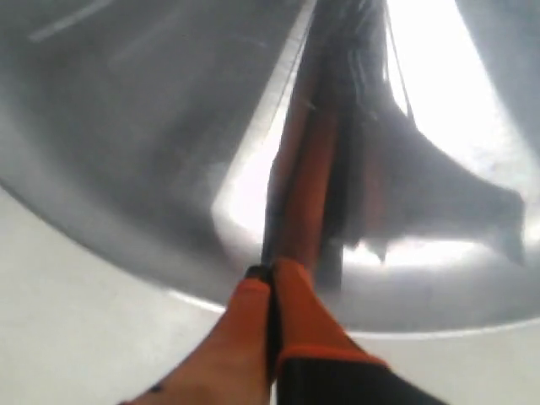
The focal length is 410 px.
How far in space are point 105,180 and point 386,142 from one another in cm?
8.9

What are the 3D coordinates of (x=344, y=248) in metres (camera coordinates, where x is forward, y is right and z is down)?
(0.133, 0.024, 0.020)

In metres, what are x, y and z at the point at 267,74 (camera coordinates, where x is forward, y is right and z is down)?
(0.116, 0.000, -0.031)

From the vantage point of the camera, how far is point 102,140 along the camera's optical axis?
0.428 feet

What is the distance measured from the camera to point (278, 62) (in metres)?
0.11

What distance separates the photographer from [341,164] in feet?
0.41

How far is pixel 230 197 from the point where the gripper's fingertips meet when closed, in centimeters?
3.5

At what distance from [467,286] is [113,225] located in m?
0.12

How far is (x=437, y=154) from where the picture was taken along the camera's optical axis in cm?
11.9

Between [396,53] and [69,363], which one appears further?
[69,363]

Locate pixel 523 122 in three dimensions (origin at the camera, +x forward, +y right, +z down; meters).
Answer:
(0.111, 0.068, -0.017)

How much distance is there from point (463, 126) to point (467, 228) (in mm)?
31

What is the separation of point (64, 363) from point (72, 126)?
0.10m

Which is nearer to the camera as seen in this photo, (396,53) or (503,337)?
(396,53)

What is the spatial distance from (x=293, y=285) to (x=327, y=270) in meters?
0.04

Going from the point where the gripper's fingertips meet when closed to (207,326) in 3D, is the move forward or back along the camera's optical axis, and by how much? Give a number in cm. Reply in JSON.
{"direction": "forward", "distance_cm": 3.4}

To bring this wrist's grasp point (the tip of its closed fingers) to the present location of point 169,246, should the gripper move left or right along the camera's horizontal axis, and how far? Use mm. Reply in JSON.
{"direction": "left", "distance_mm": 35}

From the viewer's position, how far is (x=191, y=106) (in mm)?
123

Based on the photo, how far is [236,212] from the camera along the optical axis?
5.24 inches

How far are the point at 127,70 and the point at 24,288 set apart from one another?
3.96 inches

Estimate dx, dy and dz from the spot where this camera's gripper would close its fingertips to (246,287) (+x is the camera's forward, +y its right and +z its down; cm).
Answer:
(-2.0, -0.7, -0.9)

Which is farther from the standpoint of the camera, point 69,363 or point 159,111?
point 69,363

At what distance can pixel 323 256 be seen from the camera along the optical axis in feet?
0.44

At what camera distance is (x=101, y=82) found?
12.3 centimetres

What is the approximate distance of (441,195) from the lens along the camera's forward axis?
0.404 feet
